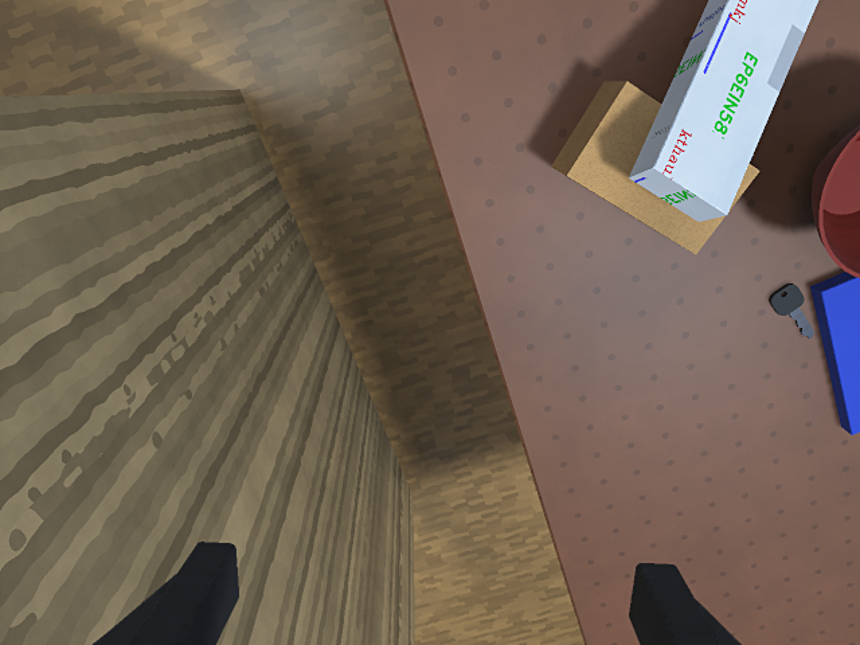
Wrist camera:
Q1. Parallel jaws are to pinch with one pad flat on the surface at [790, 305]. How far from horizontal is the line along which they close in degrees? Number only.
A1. 88

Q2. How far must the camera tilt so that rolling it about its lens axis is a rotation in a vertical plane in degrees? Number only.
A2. 67

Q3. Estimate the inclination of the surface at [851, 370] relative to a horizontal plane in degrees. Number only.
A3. 0

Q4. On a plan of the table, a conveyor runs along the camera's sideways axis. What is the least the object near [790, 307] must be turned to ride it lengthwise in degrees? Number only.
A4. 50

